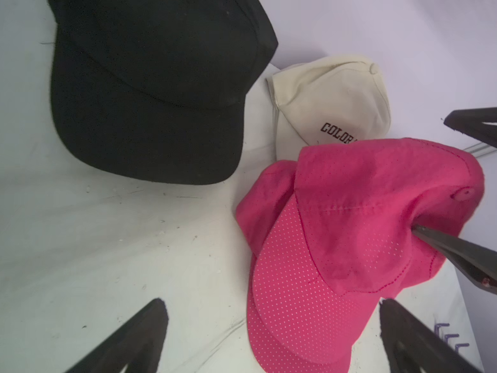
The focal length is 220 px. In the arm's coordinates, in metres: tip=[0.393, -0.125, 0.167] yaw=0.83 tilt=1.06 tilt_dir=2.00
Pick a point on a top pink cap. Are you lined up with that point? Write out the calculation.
Top pink cap: at (372, 199)
Going straight down, the gripper lands at: (188, 308)
Offset right in the picture ~ 0.094 m
Offset up in the picture ~ 0.074 m
Picture right, in the arm's axes = (cos(yaw), sin(yaw)) = (cos(0.83), sin(0.83)) = (0.675, 0.738)
Picture up, in the arm's axes = (-sin(yaw), cos(yaw)) = (-0.738, 0.675)
Move = offset right * picture right + offset up * picture up = 0.094 * (0.675, 0.738) + 0.074 * (-0.738, 0.675) = (0.009, 0.119) m
New position = tip + move = (0.393, -0.125) + (0.009, 0.119) = (0.402, -0.006) m
Distance to move = sqrt(0.009**2 + 0.119**2) = 0.119 m
Lined up (within 0.02 m)? 0.119 >= 0.02, so no
